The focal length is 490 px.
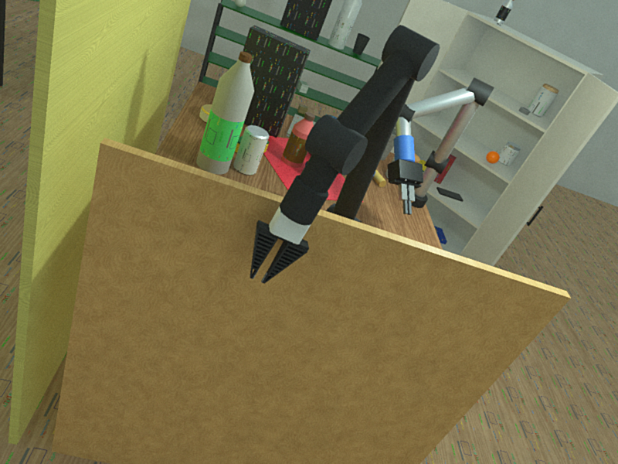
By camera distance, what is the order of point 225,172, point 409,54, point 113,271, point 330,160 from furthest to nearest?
point 225,172, point 113,271, point 409,54, point 330,160

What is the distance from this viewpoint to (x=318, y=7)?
2427 millimetres

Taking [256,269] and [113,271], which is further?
[113,271]

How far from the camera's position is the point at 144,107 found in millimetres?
1421

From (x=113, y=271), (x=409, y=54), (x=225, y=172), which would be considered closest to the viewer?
(x=409, y=54)

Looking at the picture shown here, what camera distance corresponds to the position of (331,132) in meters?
0.702

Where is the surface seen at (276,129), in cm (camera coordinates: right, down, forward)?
(-10.4, -33.2, 160.2)

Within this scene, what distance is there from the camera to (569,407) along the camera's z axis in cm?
209.2

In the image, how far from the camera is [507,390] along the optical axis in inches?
79.78

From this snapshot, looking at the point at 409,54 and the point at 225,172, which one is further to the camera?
the point at 225,172

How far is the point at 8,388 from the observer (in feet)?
4.227

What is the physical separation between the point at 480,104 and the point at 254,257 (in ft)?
2.736

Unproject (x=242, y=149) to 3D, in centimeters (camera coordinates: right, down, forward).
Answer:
(-17.8, -22.0, 131.8)

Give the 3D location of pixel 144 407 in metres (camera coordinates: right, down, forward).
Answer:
(-0.370, 0.393, 1.108)

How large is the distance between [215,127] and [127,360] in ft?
1.913

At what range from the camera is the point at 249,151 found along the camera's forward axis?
1311mm

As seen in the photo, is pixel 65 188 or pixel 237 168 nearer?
pixel 65 188

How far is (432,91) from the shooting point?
2.561m

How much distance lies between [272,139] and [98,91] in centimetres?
71.5

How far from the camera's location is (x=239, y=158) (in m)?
1.333

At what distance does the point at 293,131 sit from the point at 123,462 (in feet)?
3.237

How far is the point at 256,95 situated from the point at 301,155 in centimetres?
25.9

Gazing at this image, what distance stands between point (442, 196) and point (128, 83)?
1.876m
